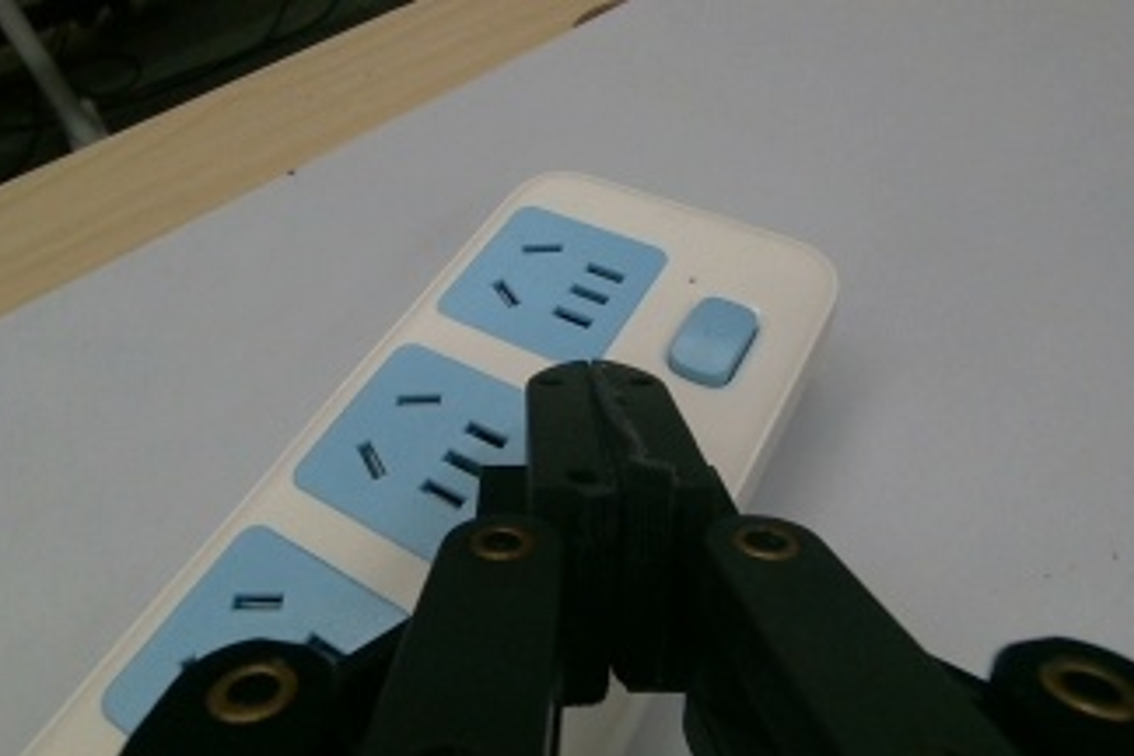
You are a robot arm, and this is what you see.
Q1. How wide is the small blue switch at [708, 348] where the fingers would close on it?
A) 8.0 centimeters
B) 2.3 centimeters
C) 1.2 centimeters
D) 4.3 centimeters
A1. C)

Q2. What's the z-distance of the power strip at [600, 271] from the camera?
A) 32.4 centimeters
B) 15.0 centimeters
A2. B)

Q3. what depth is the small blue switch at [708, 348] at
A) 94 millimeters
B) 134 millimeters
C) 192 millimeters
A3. B)

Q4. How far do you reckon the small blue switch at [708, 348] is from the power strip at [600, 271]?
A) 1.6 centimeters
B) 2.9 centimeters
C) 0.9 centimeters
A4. B)

